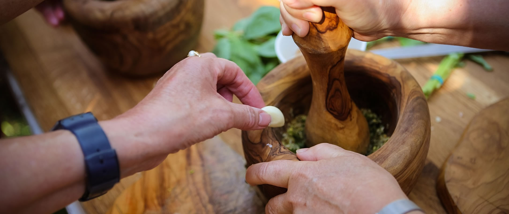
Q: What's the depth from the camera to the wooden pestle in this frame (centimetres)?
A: 42.8
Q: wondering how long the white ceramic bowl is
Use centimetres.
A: 11.7
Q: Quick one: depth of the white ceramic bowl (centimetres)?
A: 60.8
